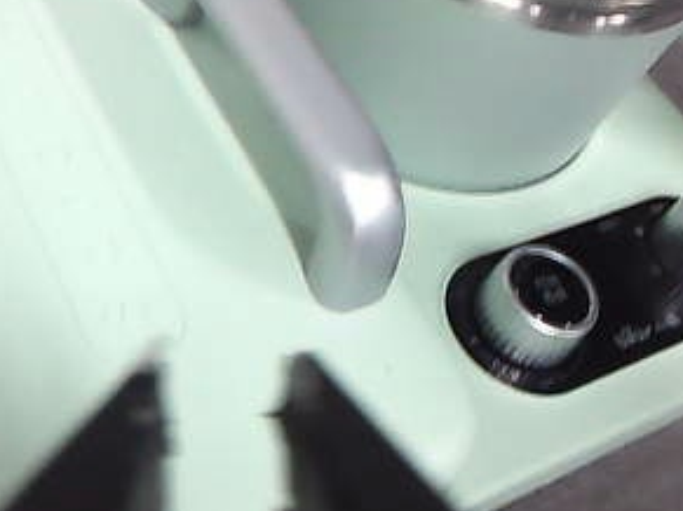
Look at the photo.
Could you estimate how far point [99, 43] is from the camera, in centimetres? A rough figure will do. It's roughly 32 centimetres from the lens.
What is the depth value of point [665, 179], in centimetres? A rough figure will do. I'd say 42 centimetres.
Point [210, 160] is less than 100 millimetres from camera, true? no
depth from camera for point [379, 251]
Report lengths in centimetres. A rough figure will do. It's 28 centimetres away.
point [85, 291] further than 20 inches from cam no
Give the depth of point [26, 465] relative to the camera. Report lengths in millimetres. About 242 millimetres from the camera.
